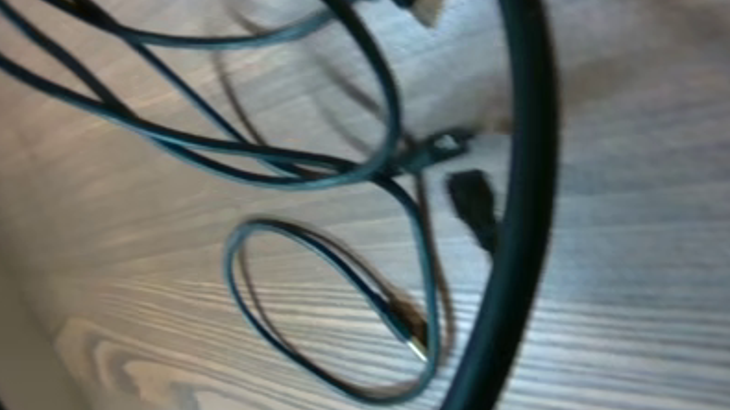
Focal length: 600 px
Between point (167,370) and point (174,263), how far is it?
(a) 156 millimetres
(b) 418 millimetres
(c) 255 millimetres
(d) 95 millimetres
(a) 156 millimetres
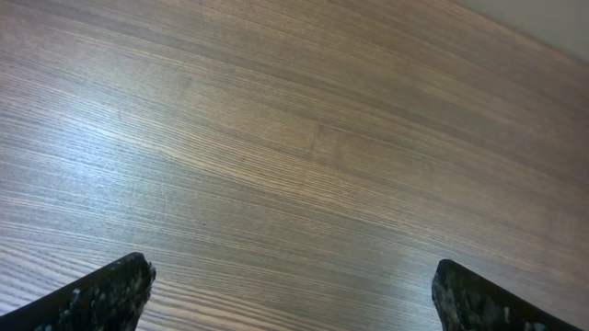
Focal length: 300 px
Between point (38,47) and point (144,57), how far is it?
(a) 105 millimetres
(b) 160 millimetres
(a) 105 millimetres
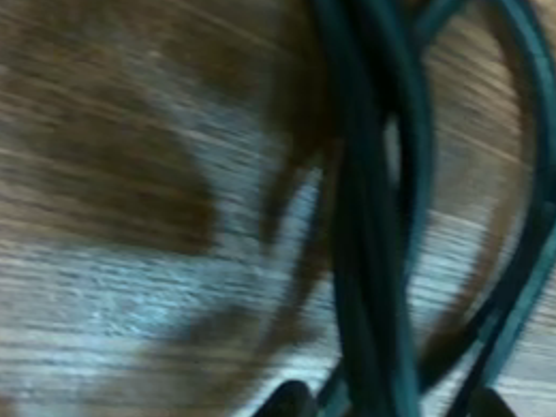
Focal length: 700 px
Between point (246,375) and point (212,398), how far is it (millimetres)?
7 millimetres
